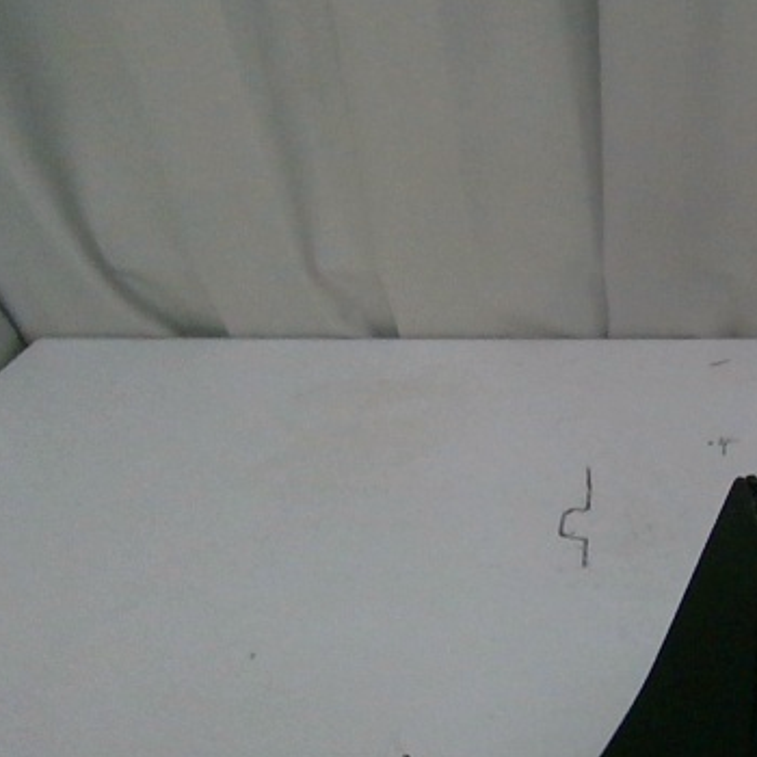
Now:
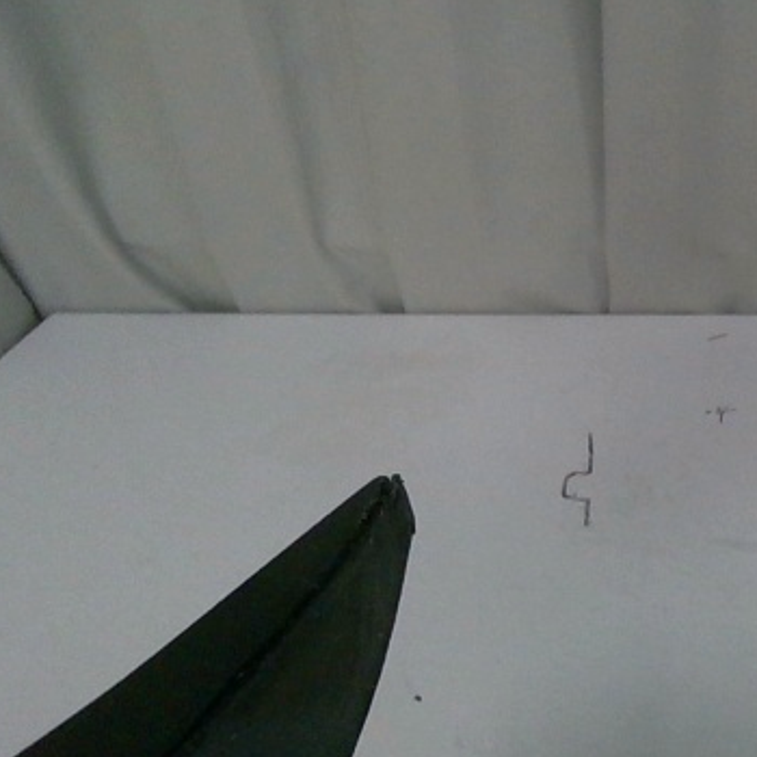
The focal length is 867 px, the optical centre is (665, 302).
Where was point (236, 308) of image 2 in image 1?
[226, 333]
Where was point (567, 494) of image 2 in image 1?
[565, 532]
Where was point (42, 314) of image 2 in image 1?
[26, 340]
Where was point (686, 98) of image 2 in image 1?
[687, 119]
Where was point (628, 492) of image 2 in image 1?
[627, 529]
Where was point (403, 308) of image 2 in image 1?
[397, 332]
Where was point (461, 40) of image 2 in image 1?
[454, 60]
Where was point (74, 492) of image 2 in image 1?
[53, 530]
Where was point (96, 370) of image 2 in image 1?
[80, 399]
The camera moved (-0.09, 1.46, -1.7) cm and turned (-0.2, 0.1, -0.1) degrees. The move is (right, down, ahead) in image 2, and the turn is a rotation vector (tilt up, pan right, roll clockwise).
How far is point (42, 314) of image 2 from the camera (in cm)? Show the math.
Match in image 1: (26, 340)
Lens distortion: too large to triangulate
Depth ≈ 61.7 cm
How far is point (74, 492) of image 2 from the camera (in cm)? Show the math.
Match in image 1: (53, 530)
Lens distortion: too large to triangulate
Depth ≈ 46.5 cm
